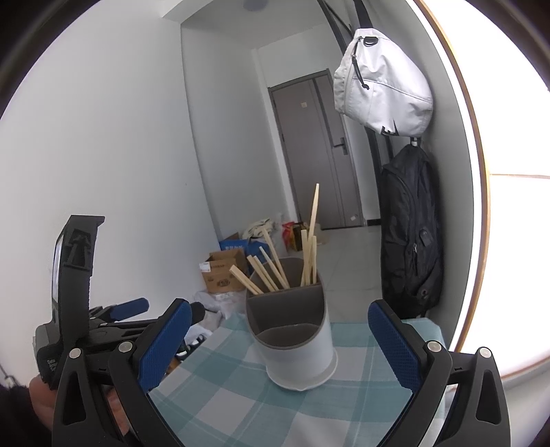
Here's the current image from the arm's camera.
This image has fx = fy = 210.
As for the spot at <390, 231> and the spot at <230, 250>, the farther away is the spot at <230, 250>.
Looking through the camera, the spot at <203, 390> is about 27 cm away.
The distance from the camera to the spot at <289, 195> is 268 cm.
The real-world distance between the spot at <203, 390> and the spot at <390, 231> is approximately 50 cm.
Out of the spot at <441, 275> and the spot at <365, 268>, closest to the camera is the spot at <441, 275>.
